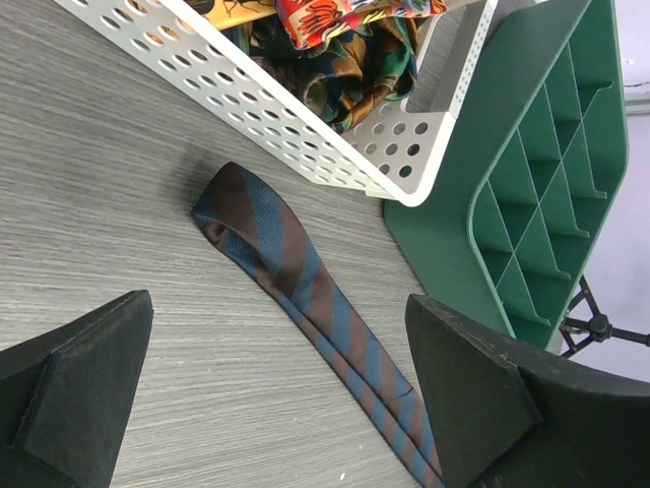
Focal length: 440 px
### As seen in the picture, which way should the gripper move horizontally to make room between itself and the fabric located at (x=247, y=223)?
Right.

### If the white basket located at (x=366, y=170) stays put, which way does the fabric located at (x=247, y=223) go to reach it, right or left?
Right.

